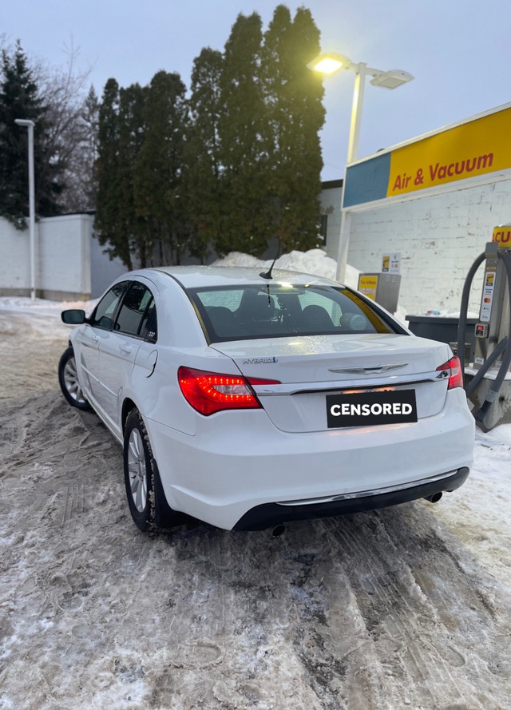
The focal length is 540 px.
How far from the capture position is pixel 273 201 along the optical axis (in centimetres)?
1498

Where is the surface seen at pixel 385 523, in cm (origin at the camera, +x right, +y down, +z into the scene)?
(81, 106, 339)

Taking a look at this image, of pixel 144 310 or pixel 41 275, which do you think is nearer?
pixel 144 310

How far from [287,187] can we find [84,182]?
21.7 meters

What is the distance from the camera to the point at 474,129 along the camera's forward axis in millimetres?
5758

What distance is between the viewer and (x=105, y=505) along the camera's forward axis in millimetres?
3592

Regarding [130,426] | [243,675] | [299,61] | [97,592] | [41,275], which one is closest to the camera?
[243,675]

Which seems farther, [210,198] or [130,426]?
[210,198]

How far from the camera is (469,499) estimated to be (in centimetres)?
375

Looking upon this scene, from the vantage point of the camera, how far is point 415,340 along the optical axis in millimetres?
3000

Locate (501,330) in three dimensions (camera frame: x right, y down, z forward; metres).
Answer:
(2.54, -0.26, 5.57)

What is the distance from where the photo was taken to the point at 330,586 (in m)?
2.72

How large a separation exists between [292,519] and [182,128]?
54.7 ft

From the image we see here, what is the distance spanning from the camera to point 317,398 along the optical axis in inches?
97.1

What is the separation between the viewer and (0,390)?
6.76 m

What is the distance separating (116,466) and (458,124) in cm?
506

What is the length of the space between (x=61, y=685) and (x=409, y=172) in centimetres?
667

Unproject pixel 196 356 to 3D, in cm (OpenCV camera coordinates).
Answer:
(-28, 1, 259)

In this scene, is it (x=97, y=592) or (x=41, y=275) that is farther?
(x=41, y=275)

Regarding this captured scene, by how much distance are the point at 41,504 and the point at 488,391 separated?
4.08 metres

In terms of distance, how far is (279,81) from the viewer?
1439cm

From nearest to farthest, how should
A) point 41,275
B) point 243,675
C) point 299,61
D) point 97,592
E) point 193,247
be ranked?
point 243,675 < point 97,592 < point 299,61 < point 193,247 < point 41,275

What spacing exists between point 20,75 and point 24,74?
35 cm
